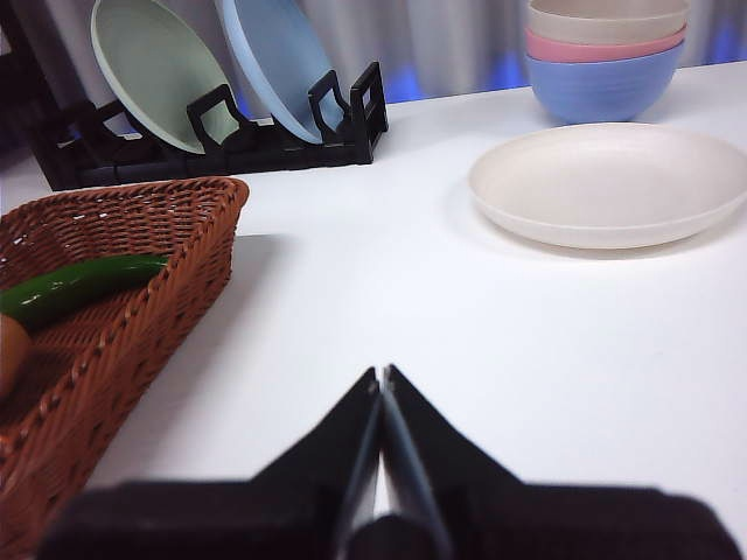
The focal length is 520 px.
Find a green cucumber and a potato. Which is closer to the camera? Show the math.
Green cucumber: pixel (76, 289), depth ≈ 35.3 cm
Potato: pixel (8, 355), depth ≈ 27.3 cm
Comparison: 27.3 < 35.3
Closer: potato
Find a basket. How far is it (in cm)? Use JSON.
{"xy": [152, 303], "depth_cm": 27.0}
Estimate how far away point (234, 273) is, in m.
0.411
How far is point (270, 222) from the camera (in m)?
0.483
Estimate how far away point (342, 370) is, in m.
0.298
